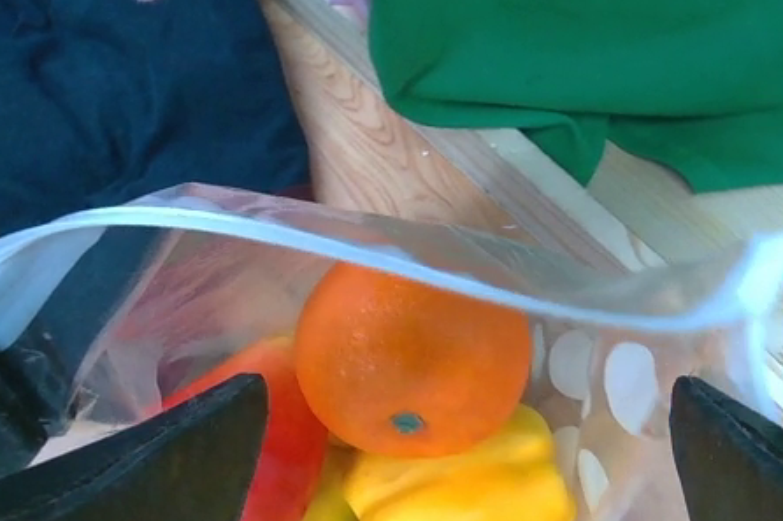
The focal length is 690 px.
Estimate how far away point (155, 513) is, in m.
0.101
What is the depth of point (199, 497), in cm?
11.6
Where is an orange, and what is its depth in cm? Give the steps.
Pixel: (413, 369)
Edges: (295, 339), (516, 402)
Size in pixels = √((516 - 295)² + (402 - 339)²) = 230 px
Actual size ≈ 7.1 cm
Depth = focal length × actual size / size in pixels = 690 × 7.1 / 230 = 21.3 cm
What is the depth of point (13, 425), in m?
0.108
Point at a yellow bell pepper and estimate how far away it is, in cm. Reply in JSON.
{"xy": [448, 518], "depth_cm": 23.4}
